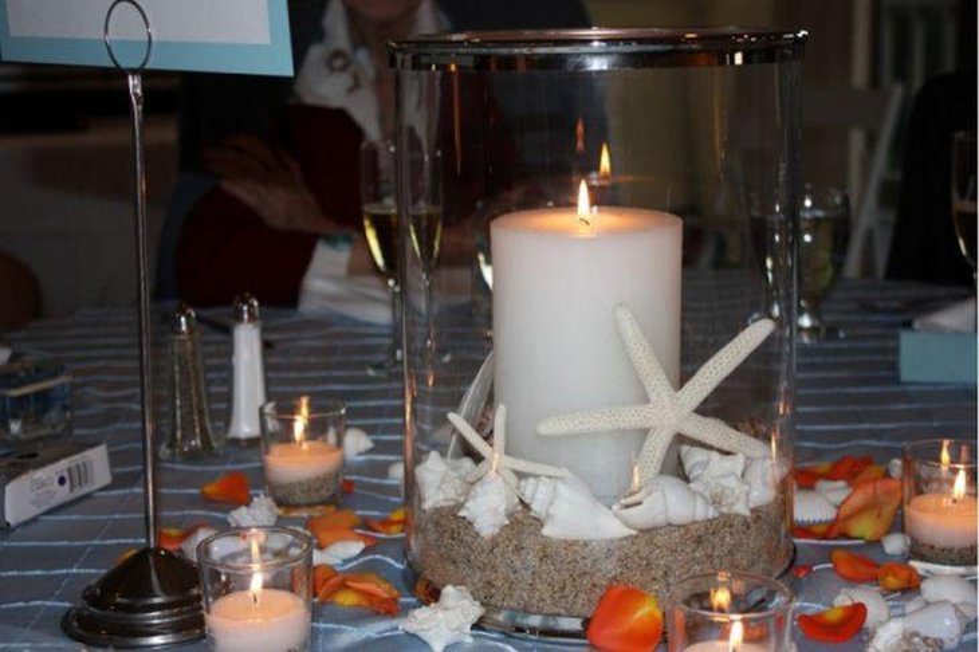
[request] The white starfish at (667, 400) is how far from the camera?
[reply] about 1.33 metres
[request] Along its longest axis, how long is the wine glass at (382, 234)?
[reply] about 0.18 metres
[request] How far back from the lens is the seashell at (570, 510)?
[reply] about 1.29 metres
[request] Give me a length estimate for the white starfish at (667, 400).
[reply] about 0.13 metres
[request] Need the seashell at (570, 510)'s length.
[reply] about 0.06 metres
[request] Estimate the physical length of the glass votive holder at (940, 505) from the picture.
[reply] about 0.08 metres
